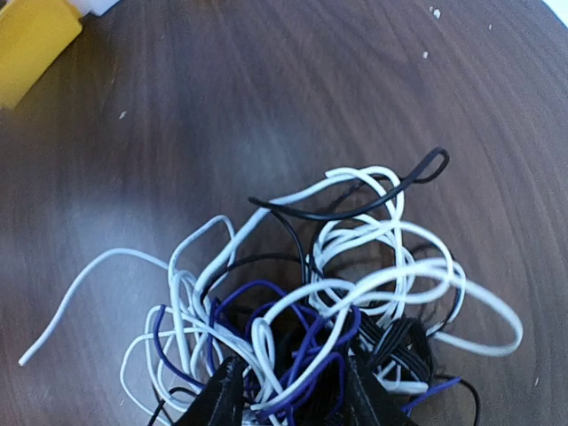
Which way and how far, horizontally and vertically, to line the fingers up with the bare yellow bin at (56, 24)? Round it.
0.20 m to the left, then 0.17 m up
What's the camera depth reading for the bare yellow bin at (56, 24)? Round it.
About 0.17 m
